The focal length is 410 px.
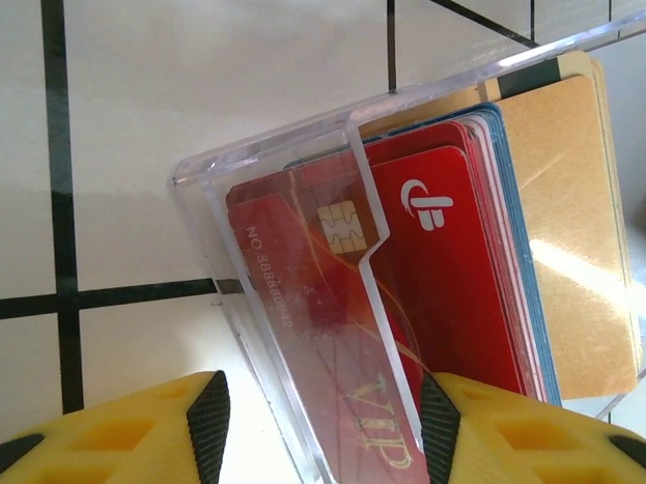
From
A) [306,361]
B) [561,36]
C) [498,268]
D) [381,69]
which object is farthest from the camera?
[561,36]

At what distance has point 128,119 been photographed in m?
0.092

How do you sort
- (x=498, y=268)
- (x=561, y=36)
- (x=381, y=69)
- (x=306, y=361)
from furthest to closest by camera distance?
(x=561, y=36)
(x=381, y=69)
(x=306, y=361)
(x=498, y=268)

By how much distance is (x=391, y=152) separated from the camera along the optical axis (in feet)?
0.266

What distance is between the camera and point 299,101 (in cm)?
11.9

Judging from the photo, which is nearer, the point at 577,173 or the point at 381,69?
the point at 577,173

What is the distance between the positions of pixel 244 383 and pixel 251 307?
2.2 cm

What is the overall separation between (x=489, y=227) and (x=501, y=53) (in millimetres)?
145

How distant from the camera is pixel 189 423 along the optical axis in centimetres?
6.9

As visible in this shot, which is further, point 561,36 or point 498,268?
point 561,36

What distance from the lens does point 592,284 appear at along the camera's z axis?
4.00 inches

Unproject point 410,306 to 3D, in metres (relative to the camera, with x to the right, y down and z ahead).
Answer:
(0.018, 0.013, 0.086)

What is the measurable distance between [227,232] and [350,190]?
0.122 feet

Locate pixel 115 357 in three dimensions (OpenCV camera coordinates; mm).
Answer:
(-47, 26, 91)

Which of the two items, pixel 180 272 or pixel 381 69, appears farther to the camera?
pixel 381 69

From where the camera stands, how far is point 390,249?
0.084 m

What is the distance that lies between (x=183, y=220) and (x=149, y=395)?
0.041 m

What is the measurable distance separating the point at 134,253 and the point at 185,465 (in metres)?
0.048

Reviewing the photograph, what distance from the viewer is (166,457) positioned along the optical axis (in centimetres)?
6.0

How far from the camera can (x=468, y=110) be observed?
3.30 inches

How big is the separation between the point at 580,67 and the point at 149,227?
0.103m

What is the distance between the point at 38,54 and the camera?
81 millimetres

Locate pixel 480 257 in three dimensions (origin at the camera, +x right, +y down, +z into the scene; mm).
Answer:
(29, 3, 77)
